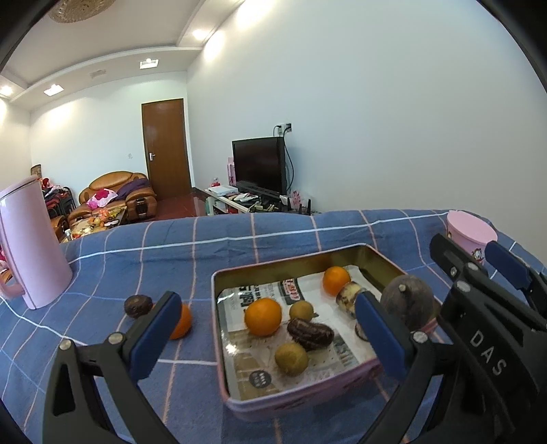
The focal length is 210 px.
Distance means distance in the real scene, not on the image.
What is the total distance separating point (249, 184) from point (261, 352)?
184.6cm

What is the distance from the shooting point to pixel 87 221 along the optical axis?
1.51 m

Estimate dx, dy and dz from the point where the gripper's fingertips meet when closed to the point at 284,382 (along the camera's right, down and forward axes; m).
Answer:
(0.015, 0.089, 0.012)

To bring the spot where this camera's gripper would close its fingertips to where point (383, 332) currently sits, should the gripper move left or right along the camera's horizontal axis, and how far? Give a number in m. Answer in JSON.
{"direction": "right", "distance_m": 0.049}

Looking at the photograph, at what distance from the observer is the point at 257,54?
146.5cm

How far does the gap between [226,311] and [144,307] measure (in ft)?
0.33

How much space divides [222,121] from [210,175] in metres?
1.01

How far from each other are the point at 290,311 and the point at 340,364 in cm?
7.4

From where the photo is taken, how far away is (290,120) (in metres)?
1.45

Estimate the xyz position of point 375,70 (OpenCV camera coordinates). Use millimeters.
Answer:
(594, -899, 768)

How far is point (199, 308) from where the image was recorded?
230 millimetres

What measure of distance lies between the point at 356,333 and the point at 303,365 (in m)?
0.07

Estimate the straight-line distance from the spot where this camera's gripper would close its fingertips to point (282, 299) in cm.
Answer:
11.7

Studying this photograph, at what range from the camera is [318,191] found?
4.698ft

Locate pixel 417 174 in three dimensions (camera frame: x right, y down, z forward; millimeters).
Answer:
(746, -294, 815)

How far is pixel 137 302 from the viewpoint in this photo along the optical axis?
0.21 metres

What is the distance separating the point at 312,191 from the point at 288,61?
1.09 m

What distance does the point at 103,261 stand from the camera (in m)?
0.28

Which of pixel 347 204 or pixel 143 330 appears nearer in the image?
pixel 143 330

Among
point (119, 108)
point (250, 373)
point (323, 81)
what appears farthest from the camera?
point (119, 108)

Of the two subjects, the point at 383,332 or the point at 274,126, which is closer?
the point at 383,332

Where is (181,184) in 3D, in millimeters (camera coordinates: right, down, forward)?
(-1785, -1019, 4006)

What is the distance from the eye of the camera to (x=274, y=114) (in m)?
1.57

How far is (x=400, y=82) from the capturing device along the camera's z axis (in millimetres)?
691

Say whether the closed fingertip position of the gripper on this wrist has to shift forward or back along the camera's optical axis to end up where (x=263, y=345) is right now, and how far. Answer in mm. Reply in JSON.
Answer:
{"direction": "forward", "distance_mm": 51}

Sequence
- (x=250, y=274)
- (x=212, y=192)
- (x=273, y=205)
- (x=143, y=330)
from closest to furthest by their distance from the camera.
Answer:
(x=143, y=330) → (x=250, y=274) → (x=273, y=205) → (x=212, y=192)

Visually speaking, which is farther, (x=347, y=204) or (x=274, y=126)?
(x=274, y=126)
